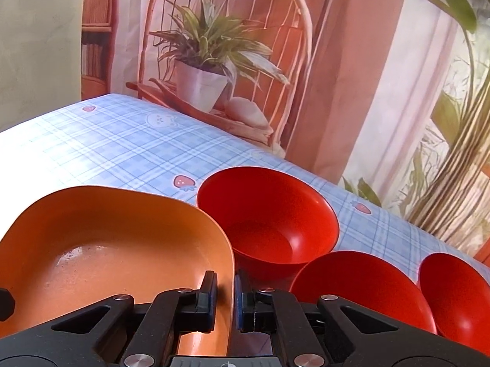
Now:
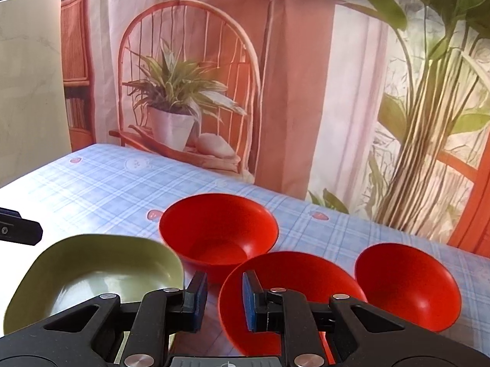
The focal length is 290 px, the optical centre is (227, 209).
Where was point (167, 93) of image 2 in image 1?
[201, 48]
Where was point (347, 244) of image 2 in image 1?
[391, 245]
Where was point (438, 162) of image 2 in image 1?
[481, 174]
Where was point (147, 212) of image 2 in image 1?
[173, 177]
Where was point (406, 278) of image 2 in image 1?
[451, 292]
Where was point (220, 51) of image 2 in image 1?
[270, 12]
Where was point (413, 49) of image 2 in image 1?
[479, 54]
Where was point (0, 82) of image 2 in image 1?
[13, 22]
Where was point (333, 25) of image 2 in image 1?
[401, 9]
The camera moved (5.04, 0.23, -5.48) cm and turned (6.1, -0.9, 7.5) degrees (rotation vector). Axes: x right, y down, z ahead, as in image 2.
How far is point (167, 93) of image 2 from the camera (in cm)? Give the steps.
In image 1: (201, 48)
Lens distortion: too large to triangulate
Estimated depth ≈ 59.8 cm
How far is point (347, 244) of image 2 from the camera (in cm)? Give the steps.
In image 1: (391, 245)
Lens distortion: too large to triangulate
Estimated depth ≈ 34.8 cm
